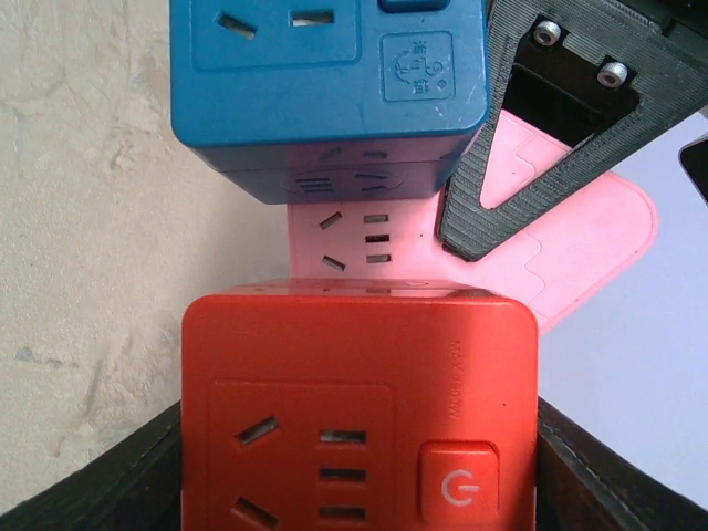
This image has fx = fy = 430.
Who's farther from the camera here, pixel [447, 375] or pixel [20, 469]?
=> pixel [20, 469]
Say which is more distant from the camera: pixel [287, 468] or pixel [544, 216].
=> pixel [544, 216]
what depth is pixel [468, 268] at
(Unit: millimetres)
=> 135 millimetres
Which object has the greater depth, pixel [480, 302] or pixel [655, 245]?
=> pixel [655, 245]
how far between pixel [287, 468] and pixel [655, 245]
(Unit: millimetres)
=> 609 millimetres
